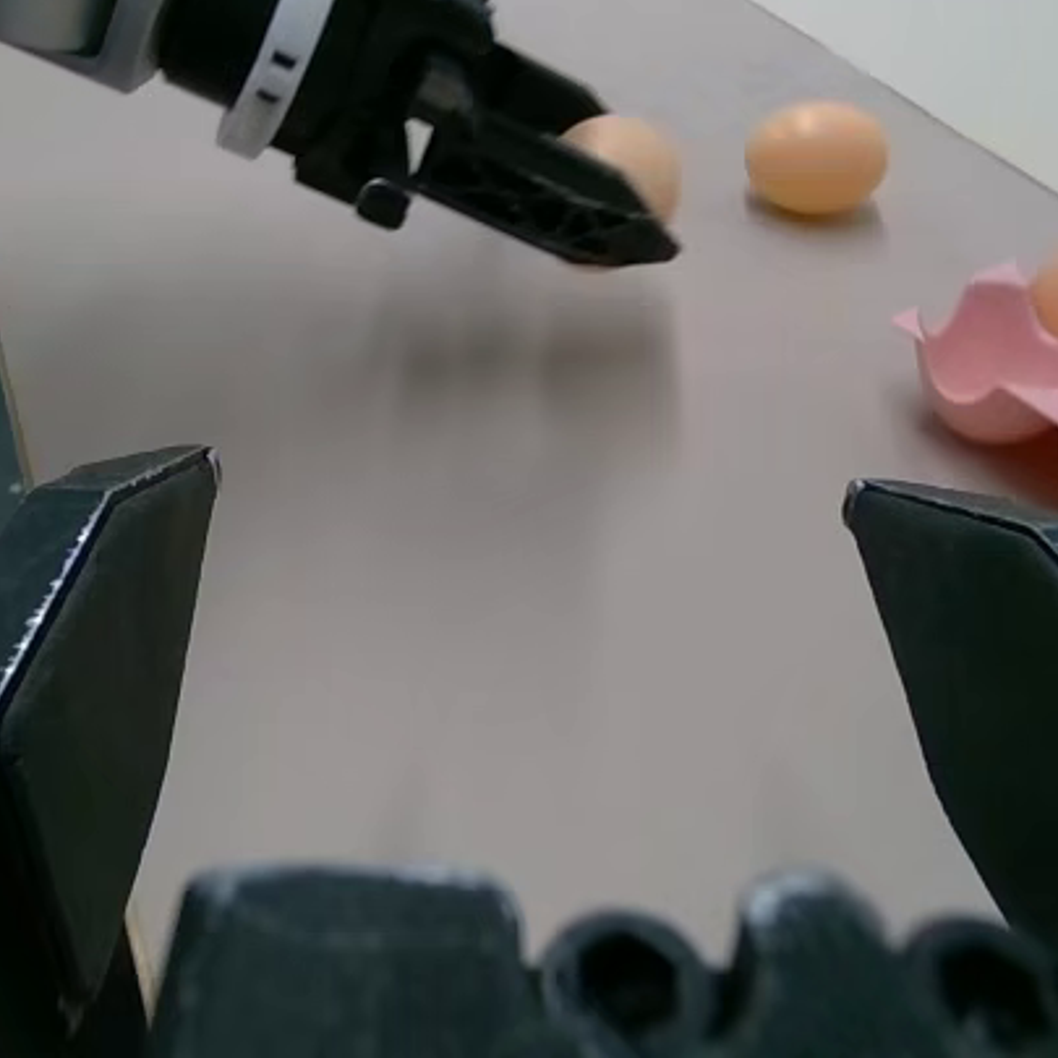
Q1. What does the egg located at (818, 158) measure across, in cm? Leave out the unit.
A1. 4.8

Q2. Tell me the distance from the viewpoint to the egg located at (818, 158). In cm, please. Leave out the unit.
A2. 35.6

